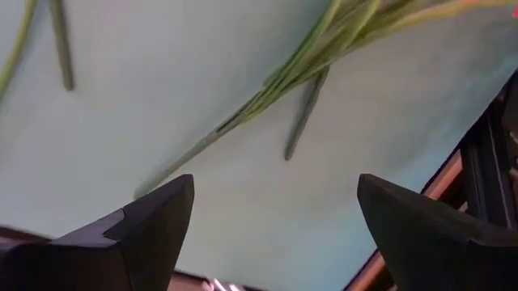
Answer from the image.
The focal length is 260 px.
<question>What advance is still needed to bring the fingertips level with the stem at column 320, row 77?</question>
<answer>Approx. 8.2 cm.</answer>
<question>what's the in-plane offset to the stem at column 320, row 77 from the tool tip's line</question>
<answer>3.0 cm to the right, 3.6 cm up.</answer>
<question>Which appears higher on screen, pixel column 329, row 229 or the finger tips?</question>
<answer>The finger tips.</answer>
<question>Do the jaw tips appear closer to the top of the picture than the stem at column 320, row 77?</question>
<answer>No.</answer>
